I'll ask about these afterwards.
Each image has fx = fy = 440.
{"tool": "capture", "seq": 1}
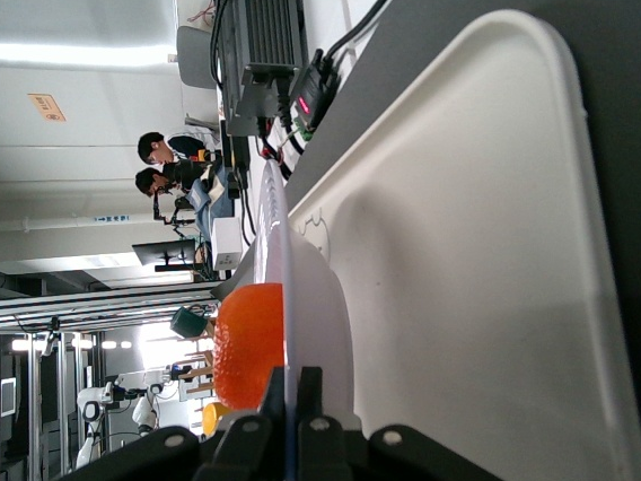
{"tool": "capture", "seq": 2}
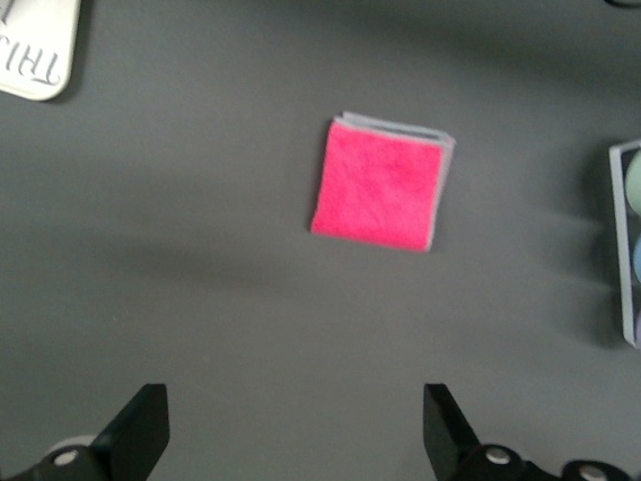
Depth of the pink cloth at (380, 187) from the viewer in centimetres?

43.0

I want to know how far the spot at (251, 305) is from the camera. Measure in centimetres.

48.0

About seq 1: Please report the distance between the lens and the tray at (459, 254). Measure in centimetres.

18.0

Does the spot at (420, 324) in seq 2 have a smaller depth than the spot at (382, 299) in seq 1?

No.

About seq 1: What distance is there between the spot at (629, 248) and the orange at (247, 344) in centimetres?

14.2

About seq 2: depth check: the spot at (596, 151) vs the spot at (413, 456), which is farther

spot at (413, 456)

